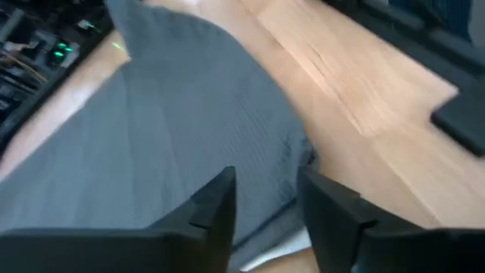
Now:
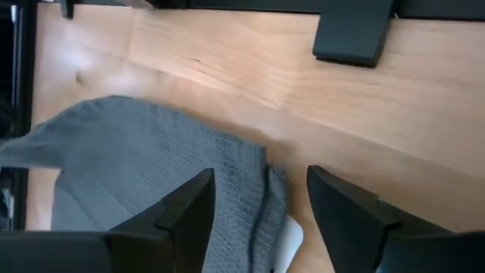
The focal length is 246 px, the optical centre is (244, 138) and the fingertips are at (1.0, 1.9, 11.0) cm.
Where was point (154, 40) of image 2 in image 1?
[291, 18]
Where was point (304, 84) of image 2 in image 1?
[402, 131]
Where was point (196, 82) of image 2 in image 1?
[304, 70]
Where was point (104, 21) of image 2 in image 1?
out of view
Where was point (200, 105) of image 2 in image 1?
[294, 88]
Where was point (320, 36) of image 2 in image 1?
[451, 106]
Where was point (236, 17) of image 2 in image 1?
[378, 45]
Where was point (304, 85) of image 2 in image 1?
[401, 131]
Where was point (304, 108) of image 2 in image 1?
[387, 150]
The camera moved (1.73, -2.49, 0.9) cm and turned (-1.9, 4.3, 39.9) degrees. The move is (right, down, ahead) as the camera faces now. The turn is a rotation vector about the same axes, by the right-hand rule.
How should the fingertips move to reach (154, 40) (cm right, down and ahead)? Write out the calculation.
Same point in image 1: (291, 18)
Lens distortion: small
With the camera's turn undone = (291, 18) rotated by (1.9, -4.3, -39.9) degrees = (182, 12)
Parallax in x = 182 - 154 = 28 px
Pixels from centre = 182 - 244 = -62 px
Depth = (focal length × move right - pixels from centre × move ahead) / parallax = (246 × 1.73 - (-62) × 0.9) / 28 = (425.58 - (-55.8)) / 28 = 481.38 / 28 = 17.2 cm
Right of the camera = (x - centre x) × depth / focal length = (154 - 244) × 17.2 / 246 = -6.3 cm
Down from the camera = (y - centre y) × depth / focal length = (40 - 138) × 17.2 / 246 = -6.9 cm
From the fingertips = (right, down, depth) - fingertips = (-6.3, -6.9, 17.2) - (1.0, 1.9, 11.0) = (-7.3, -8.8, 6.2) cm
Between the fingers? no
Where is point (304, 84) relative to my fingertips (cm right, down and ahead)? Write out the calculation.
Same point in image 1: (402, 131)
Lens distortion: small
With the camera's turn undone = (402, 131) rotated by (1.9, -4.3, -39.9) degrees = (338, 33)
Parallax in y = 33 - 84 = -51 px
Pixels from centre = 33 - 138 = -105 px
Depth = (focal length × move down - pixels from centre × move ahead) / parallax = (246 × (-2.49) - (-105) × 0.9) / (-51) = (-612.54 - (-94.5)) / (-51) = -518.04 / (-51) = 10.2 cm
Right of the camera = (x - centre x) × depth / focal length = (304 - 244) × 10.2 / 246 = 2.5 cm
Down from the camera = (y - centre y) × depth / focal length = (84 - 138) × 10.2 / 246 = -2.2 cm
From the fingertips = (right, down, depth) - fingertips = (2.5, -2.2, 10.2) - (1.0, 1.9, 11.0) = (1.5, -4.1, -0.8) cm
Between the fingers? no
